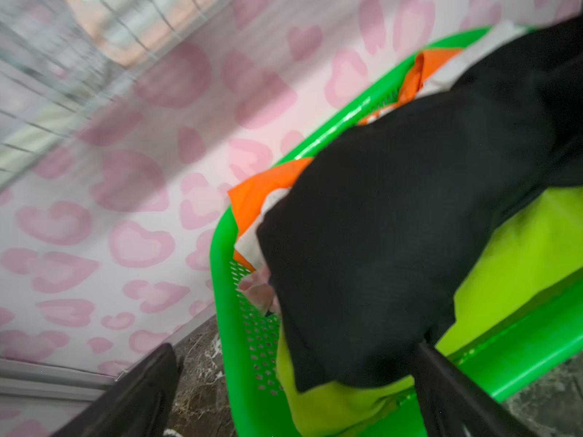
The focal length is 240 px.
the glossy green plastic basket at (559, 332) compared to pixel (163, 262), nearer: the glossy green plastic basket at (559, 332)
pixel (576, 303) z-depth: 4.5 in
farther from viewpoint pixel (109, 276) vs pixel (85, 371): pixel (85, 371)
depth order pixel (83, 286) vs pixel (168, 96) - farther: pixel (83, 286)
